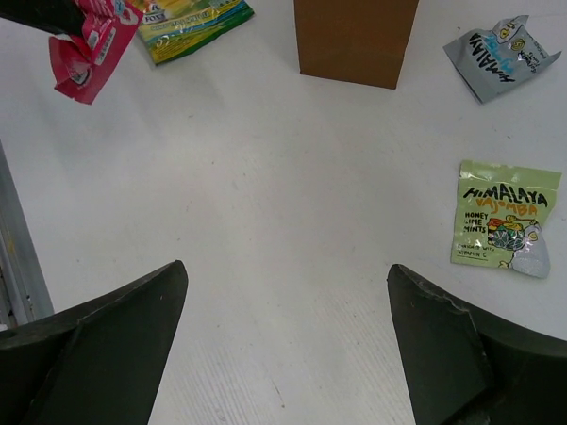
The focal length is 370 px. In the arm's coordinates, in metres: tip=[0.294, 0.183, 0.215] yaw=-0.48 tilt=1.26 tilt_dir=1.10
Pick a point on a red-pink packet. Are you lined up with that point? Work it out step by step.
Red-pink packet: pixel (82, 63)
Where the gripper would land, going straight down: (302, 329)
Gap right in the image ≈ -0.155 m
Gap up in the image ≈ 0.168 m
Image right, in the arm's axes = (cos(yaw), sin(yaw)) = (cos(-0.48), sin(-0.48)) = (0.887, -0.462)
Image up, in the arm's axes = (-sin(yaw), cos(yaw)) = (0.462, 0.887)
Move = gap right · image right + gap up · image up = -0.155 · (0.887, -0.462) + 0.168 · (0.462, 0.887) = (-0.060, 0.221) m
Target = tip + move = (0.294, 0.183) + (-0.060, 0.221) = (0.234, 0.404) m
Distance to move = √((-0.060)² + 0.221²) = 0.229 m
Lined up (within 0.02 m)? 0.229 ≥ 0.02, so no
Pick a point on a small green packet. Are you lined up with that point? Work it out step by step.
Small green packet: pixel (506, 203)
Where the gripper would land, going straight down: (302, 329)
Gap right in the image ≈ 0.197 m
Gap up in the image ≈ 0.116 m
Image right, in the arm's axes = (cos(yaw), sin(yaw)) = (cos(-0.48), sin(-0.48)) = (0.887, -0.462)
Image up, in the arm's axes = (-sin(yaw), cos(yaw)) = (0.462, 0.887)
Move = gap right · image right + gap up · image up = 0.197 · (0.887, -0.462) + 0.116 · (0.462, 0.887) = (0.228, 0.012) m
Target = tip + move = (0.294, 0.183) + (0.228, 0.012) = (0.522, 0.195) m
Distance to move = √(0.228² + 0.012²) = 0.228 m
Lined up (within 0.02 m)? 0.228 ≥ 0.02, so no
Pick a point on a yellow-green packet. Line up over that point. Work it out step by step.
Yellow-green packet: pixel (176, 27)
Where the gripper would land, going straight down: (302, 329)
Gap right in the image ≈ -0.146 m
Gap up in the image ≈ 0.335 m
Image right, in the arm's axes = (cos(yaw), sin(yaw)) = (cos(-0.48), sin(-0.48)) = (0.887, -0.462)
Image up, in the arm's axes = (-sin(yaw), cos(yaw)) = (0.462, 0.887)
Move = gap right · image right + gap up · image up = -0.146 · (0.887, -0.462) + 0.335 · (0.462, 0.887) = (0.025, 0.365) m
Target = tip + move = (0.294, 0.183) + (0.025, 0.365) = (0.319, 0.548) m
Distance to move = √(0.025² + 0.365²) = 0.366 m
Already lined up (within 0.02 m)? 0.366 ≥ 0.02, so no
